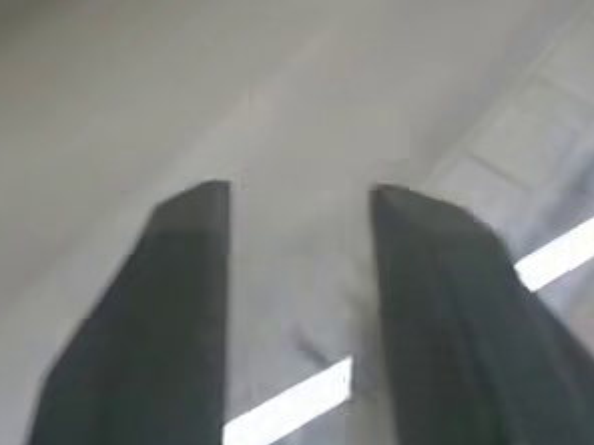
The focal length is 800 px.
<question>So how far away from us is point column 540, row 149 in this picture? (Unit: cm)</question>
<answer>Around 14.7 centimetres.</answer>
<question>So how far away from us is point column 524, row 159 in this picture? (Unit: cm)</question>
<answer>Around 14.5 centimetres.</answer>
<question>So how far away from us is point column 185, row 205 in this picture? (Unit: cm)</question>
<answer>Around 8.7 centimetres.</answer>
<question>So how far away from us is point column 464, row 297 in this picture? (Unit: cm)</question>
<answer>Around 7.2 centimetres.</answer>
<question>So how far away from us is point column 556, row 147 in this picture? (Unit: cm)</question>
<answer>Around 14.7 centimetres.</answer>
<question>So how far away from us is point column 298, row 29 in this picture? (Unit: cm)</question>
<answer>Around 18.0 centimetres.</answer>
